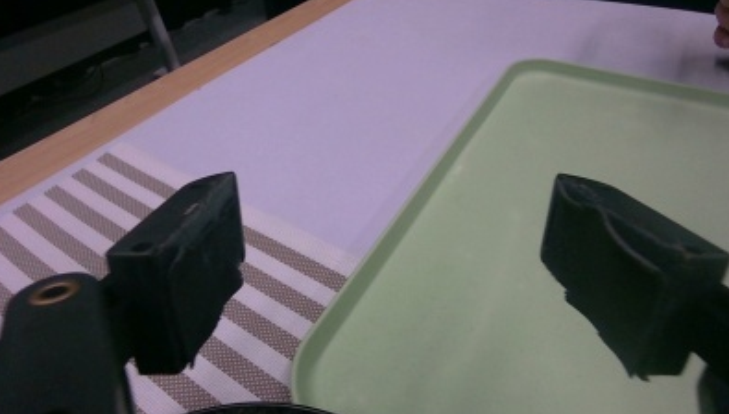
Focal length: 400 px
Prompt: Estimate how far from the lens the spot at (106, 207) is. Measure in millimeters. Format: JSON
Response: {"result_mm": 293}

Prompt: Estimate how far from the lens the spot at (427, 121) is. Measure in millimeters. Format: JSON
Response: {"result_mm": 347}

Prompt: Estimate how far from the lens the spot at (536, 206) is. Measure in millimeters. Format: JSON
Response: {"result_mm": 264}

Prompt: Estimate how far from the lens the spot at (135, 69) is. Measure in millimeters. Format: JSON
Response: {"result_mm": 1767}

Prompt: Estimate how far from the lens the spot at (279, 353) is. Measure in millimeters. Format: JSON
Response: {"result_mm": 205}

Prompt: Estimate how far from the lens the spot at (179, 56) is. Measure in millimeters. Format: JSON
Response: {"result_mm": 1684}

